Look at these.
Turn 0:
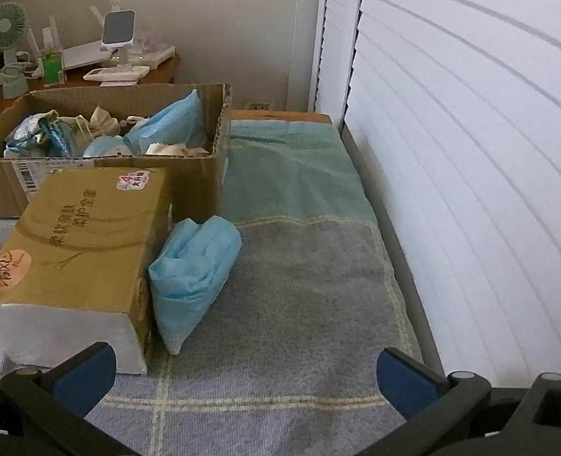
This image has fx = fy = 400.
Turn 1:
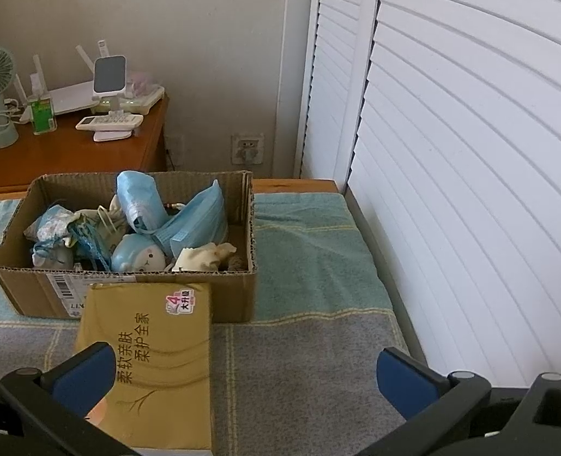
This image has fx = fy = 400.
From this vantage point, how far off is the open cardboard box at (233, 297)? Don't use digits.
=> Thirty-one centimetres
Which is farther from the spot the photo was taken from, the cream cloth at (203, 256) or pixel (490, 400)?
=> The cream cloth at (203, 256)
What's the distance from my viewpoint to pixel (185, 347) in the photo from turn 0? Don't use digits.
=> Twenty-three centimetres
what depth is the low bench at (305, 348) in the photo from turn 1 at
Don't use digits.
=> Thirty-two centimetres
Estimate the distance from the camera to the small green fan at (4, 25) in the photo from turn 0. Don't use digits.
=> Sixty-two centimetres
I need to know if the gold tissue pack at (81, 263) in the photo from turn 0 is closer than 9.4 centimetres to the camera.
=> No
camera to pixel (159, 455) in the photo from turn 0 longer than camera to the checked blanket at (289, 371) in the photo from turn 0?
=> No
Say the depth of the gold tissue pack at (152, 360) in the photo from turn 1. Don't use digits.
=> Twenty-three centimetres
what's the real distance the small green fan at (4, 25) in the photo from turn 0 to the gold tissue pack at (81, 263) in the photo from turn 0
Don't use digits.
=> Seventy-six centimetres
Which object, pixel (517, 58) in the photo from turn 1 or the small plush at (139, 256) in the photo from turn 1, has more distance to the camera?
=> The small plush at (139, 256) in the photo from turn 1
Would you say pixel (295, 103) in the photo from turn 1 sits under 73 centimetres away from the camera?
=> No
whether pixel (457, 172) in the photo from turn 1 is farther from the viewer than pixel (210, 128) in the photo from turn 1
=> No
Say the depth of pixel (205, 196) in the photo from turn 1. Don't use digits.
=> Thirty-seven centimetres
